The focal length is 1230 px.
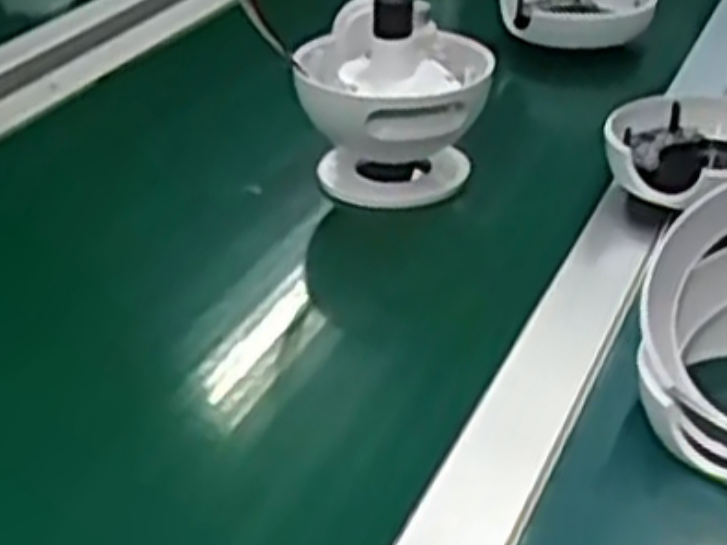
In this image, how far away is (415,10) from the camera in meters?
0.74

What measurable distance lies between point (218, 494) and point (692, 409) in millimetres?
418

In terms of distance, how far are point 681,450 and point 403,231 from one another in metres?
0.28

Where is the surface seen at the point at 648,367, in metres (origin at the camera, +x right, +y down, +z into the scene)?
(0.119, 0.039, 0.517)

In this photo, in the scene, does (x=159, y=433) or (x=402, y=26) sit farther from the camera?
(x=159, y=433)

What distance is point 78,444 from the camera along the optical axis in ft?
2.73

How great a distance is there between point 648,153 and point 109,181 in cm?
32.6

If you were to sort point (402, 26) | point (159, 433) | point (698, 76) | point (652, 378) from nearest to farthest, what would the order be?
point (652, 378) → point (402, 26) → point (159, 433) → point (698, 76)

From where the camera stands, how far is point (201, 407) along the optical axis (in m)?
0.82

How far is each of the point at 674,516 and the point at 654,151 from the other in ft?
0.92

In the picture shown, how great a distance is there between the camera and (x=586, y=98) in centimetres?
96.2

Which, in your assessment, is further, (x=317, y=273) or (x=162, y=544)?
(x=162, y=544)

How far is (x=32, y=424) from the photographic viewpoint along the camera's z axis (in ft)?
2.73

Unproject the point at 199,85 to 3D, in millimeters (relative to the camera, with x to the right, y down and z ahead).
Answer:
(-97, -110, 721)

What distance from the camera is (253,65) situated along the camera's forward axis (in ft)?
2.35

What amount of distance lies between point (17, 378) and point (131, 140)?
19.2 cm

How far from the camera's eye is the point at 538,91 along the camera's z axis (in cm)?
96.6

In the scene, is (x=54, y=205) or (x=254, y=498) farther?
(x=254, y=498)

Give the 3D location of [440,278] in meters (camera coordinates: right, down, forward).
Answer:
(0.048, 0.004, 0.763)

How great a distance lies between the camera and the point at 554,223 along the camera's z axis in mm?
758

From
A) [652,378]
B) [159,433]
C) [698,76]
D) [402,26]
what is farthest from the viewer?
[698,76]

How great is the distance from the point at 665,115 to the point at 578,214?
7.8 cm

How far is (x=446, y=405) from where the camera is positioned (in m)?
0.80
